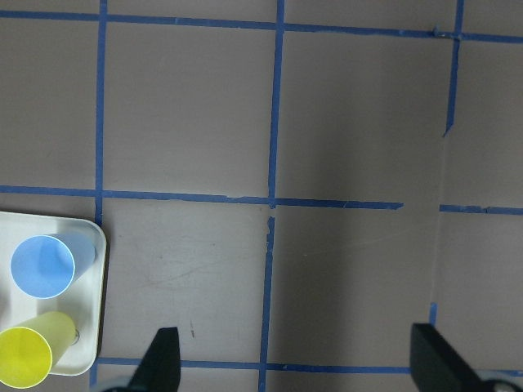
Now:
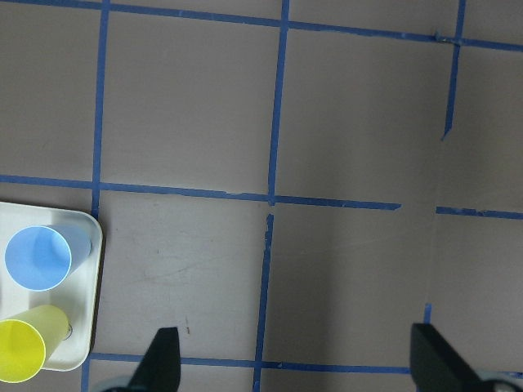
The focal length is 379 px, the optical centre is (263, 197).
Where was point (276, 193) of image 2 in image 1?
[277, 195]
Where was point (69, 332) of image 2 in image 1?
[76, 338]
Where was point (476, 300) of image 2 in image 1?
[483, 299]
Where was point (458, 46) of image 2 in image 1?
[458, 40]
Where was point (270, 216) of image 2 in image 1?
[272, 219]
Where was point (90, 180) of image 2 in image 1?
[93, 188]
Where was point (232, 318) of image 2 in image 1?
[236, 321]
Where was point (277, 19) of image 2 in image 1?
[272, 22]
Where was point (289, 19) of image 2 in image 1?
[285, 21]
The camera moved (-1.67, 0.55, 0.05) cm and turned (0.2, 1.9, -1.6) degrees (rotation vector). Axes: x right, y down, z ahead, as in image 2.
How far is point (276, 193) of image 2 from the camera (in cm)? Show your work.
In image 1: (277, 195)
Lens distortion: small
With the camera's turn undone = (277, 195) rotated by (-0.2, -1.9, 1.6) degrees = (264, 197)
Parallax in x = 264 - 276 = -12 px
Pixels from centre = 264 - 263 = 1 px
Depth = (focal length * move right - pixels from centre * move ahead) / parallax = (379 * (-1.67) - 1 * 0.05) / (-12) = (-632.93 - 0.05) / (-12) = -632.98 / (-12) = 52.7 cm
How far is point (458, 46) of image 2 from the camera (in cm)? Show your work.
In image 1: (458, 40)
Lens distortion: small
With the camera's turn undone = (458, 40) rotated by (-0.2, -1.9, 1.6) degrees = (446, 49)
Parallax in x = 446 - 458 = -12 px
Pixels from centre = 446 - 263 = 183 px
Depth = (focal length * move right - pixels from centre * move ahead) / parallax = (379 * (-1.67) - 183 * 0.05) / (-12) = (-632.93 - 9.15) / (-12) = -642.08 / (-12) = 53.5 cm
